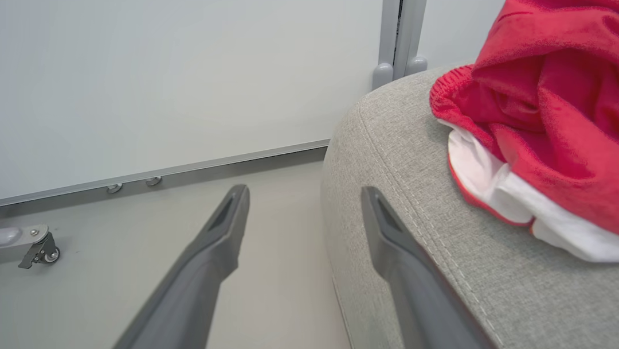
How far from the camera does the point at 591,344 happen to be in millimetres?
113

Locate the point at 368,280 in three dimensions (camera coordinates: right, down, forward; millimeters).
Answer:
(43, 78, 210)

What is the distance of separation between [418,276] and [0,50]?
0.655 m

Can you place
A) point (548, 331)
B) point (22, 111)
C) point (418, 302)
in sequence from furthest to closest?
point (22, 111) → point (548, 331) → point (418, 302)

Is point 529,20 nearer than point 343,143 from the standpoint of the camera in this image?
Yes

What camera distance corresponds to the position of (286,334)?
0.432 meters

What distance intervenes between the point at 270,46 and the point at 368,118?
303mm

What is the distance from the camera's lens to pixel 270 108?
56.5 centimetres

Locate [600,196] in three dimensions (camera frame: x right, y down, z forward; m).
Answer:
(0.113, 0.008, 0.109)

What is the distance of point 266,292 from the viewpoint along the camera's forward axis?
0.482 meters

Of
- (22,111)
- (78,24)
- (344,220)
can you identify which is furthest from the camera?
(22,111)

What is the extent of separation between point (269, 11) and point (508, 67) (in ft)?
1.313

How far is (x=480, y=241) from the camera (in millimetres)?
156

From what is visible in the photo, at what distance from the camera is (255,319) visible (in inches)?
17.78

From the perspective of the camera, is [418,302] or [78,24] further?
[78,24]

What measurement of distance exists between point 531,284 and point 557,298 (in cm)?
1.0

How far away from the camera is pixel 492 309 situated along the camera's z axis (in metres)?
0.137

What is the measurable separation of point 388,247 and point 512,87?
0.130 m

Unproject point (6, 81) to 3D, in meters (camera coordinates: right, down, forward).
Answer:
(-0.519, -0.159, 0.429)

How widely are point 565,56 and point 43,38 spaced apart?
624 mm

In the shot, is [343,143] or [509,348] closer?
[509,348]

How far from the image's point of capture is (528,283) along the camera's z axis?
5.31 inches

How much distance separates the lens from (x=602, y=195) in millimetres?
109
